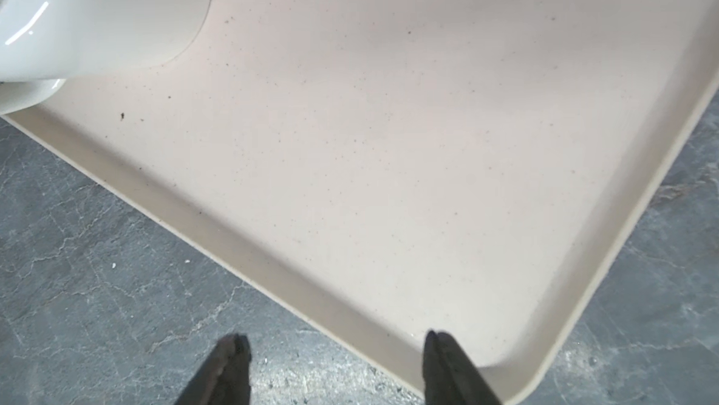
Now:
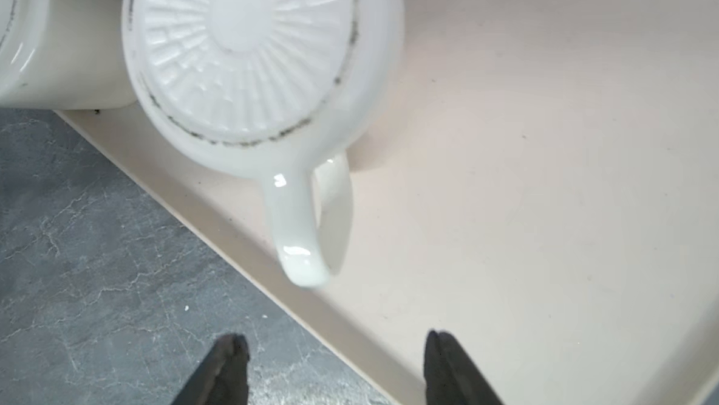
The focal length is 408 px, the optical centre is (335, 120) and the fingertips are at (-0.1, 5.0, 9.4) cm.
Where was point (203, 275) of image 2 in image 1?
[125, 230]
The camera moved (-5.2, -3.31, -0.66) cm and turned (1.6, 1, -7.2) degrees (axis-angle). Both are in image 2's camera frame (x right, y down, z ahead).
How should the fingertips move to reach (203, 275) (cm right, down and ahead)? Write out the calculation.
Same point in image 1: (125, 230)
Lens distortion: small
Without the rotation = (125, 230) rotated by (-1.6, -1, 7.2) degrees = (101, 215)
Shift in x = 101 - 203 = -102 px
Pixels from centre = 101 - 335 = -234 px
Depth = (focal length * move right - pixels from centre * move ahead) / shift = (408 * (-5.2) - (-234) * (-0.66)) / (-102) = (-2121.6 - 154.44) / (-102) = -2276.04 / (-102) = 22.3 cm
Right of the camera ≈ -7.2 cm
Down from the camera ≈ 7.9 cm
Offset = (right, down, depth) - fingertips = (-7.2, 7.9, 22.3) - (-0.1, 5.0, 9.4) = (-7.1, 2.9, 12.9) cm
Between the fingers? no
